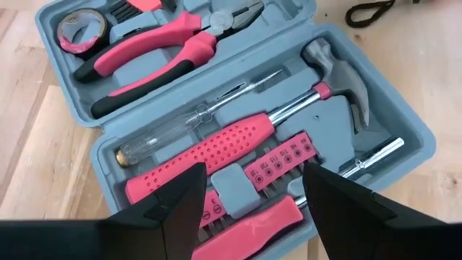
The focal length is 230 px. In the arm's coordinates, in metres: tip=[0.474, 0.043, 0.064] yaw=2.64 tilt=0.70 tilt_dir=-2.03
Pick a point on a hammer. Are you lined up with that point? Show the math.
Hammer: at (339, 76)
Spot straight below the gripper: (252, 182)
Error right in the image ~ 0.064 m
Error up in the image ~ 0.073 m
Image right, in the arm's axes = (cos(yaw), sin(yaw)) = (cos(2.64), sin(2.64)) = (-0.877, 0.481)
Image up, in the arm's axes = (-sin(yaw), cos(yaw)) = (-0.481, -0.877)
Move = error right * image right + error up * image up = 0.064 * (-0.877, 0.481) + 0.073 * (-0.481, -0.877) = (-0.091, -0.033) m
New position = tip + move = (0.474, 0.043) + (-0.091, -0.033) = (0.383, 0.010) m
Length of the move = sqrt((-0.091)**2 + (-0.033)**2) = 0.097 m
Lined up (within 0.02 m)? 0.097 >= 0.02, so no
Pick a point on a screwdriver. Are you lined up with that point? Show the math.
Screwdriver: at (198, 115)
Spot straight below the gripper: (252, 182)
Error right in the image ~ -0.036 m
Error up in the image ~ 0.047 m
Image right, in the arm's axes = (cos(yaw), sin(yaw)) = (cos(2.64), sin(2.64)) = (-0.877, 0.481)
Image up, in the arm's axes = (-sin(yaw), cos(yaw)) = (-0.481, -0.877)
Move = error right * image right + error up * image up = -0.036 * (-0.877, 0.481) + 0.047 * (-0.481, -0.877) = (0.009, -0.059) m
New position = tip + move = (0.474, 0.043) + (0.009, -0.059) = (0.483, -0.016) m
Length of the move = sqrt(0.009**2 + (-0.059)**2) = 0.060 m
Lined up (within 0.02 m)? 0.060 >= 0.02, so no
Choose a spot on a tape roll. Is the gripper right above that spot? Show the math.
Tape roll: at (80, 27)
Spot straight below the gripper: (252, 182)
Error right in the image ~ -0.139 m
Error up in the image ~ 0.127 m
Image right, in the arm's axes = (cos(yaw), sin(yaw)) = (cos(2.64), sin(2.64)) = (-0.877, 0.481)
Image up, in the arm's axes = (-sin(yaw), cos(yaw)) = (-0.481, -0.877)
Move = error right * image right + error up * image up = -0.139 * (-0.877, 0.481) + 0.127 * (-0.481, -0.877) = (0.061, -0.178) m
New position = tip + move = (0.474, 0.043) + (0.061, -0.178) = (0.535, -0.135) m
Length of the move = sqrt(0.061**2 + (-0.178)**2) = 0.188 m
Lined up (within 0.02 m)? 0.188 >= 0.02, so no
